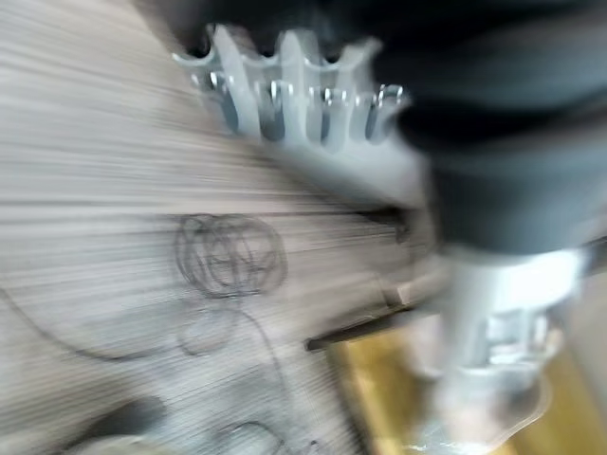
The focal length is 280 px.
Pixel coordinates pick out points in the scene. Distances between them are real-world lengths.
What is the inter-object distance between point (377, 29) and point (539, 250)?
11.5cm

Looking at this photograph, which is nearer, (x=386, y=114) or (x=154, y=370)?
(x=386, y=114)

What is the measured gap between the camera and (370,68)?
6.4 centimetres

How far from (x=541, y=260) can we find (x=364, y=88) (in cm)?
11.2

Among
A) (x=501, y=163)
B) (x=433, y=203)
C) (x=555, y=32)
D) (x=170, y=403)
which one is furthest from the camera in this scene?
(x=170, y=403)

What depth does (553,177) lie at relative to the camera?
0.245 feet

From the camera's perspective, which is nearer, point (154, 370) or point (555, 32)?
point (555, 32)

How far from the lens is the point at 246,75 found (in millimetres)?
66

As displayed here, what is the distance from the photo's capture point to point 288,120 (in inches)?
3.13

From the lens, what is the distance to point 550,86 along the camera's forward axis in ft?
0.221

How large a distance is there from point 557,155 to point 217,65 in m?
0.082

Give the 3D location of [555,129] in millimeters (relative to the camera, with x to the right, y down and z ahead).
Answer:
(56, -22, 64)

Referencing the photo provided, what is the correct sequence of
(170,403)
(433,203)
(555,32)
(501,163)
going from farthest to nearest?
(170,403)
(433,203)
(501,163)
(555,32)

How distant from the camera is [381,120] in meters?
0.090

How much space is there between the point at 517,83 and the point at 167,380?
621 mm

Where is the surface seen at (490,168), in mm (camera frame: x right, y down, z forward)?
(50, -16, 80)

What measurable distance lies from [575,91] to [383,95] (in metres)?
0.045

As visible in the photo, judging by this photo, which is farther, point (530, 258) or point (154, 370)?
point (154, 370)

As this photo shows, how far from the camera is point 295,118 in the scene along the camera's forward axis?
0.079m

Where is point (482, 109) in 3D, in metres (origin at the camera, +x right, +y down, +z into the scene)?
(0.037, -0.025, 0.062)

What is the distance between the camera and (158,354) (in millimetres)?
520

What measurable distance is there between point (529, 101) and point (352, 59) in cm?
4.0

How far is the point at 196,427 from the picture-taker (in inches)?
19.82
